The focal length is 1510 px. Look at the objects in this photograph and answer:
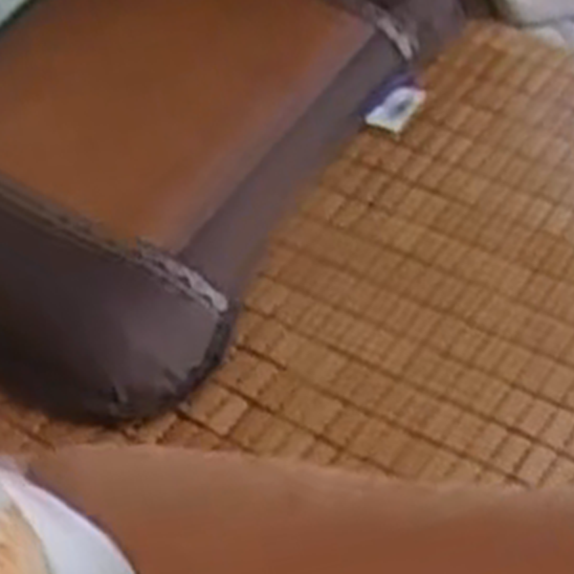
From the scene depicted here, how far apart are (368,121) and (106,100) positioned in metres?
0.187

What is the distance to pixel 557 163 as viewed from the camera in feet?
3.516

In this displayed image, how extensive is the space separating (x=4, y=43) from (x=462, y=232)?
351mm

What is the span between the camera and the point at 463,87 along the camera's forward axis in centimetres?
111.7

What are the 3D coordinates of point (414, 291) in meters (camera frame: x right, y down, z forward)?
(0.082, 0.003, 0.993)

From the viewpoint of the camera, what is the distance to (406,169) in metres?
1.068

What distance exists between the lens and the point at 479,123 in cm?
109.7

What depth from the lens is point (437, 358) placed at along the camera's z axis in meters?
0.979

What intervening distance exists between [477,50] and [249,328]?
0.327m

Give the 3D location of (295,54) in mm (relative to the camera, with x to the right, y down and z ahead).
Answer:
(6, -166, 1091)

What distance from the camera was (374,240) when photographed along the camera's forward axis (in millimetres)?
1024

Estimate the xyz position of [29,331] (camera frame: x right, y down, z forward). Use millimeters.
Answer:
(-166, 29, 964)

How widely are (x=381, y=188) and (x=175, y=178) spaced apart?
5.64 inches

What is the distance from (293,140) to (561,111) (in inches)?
7.75

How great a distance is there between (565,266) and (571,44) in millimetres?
247

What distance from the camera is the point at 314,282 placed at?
992 mm

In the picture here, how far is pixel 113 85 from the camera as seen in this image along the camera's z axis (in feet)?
3.490

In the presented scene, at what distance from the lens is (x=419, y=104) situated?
110.4cm
